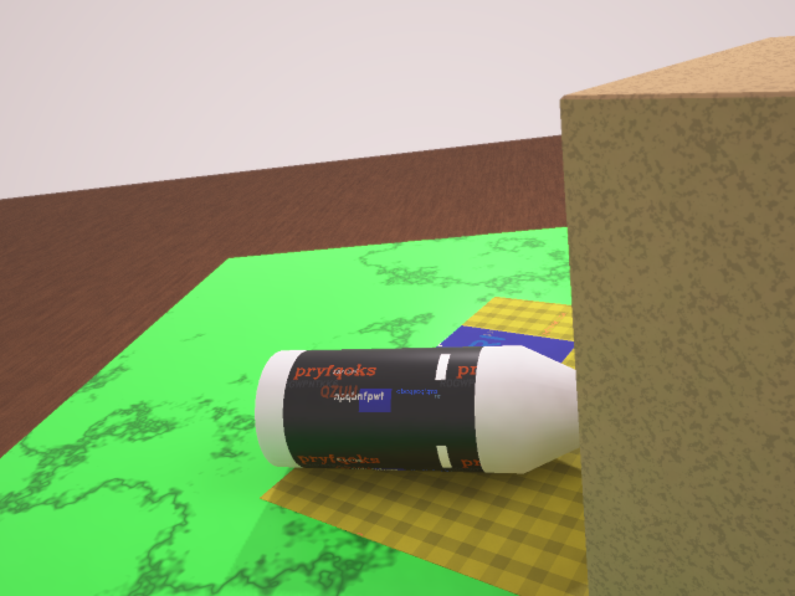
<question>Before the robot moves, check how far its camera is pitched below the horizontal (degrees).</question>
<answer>22 degrees</answer>
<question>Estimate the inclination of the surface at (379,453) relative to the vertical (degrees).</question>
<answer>12 degrees</answer>
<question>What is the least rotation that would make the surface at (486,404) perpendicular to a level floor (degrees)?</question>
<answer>36 degrees</answer>
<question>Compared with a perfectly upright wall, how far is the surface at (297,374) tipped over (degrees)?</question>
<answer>66 degrees</answer>
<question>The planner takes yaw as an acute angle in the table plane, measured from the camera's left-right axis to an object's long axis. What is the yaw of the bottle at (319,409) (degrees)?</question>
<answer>15 degrees</answer>
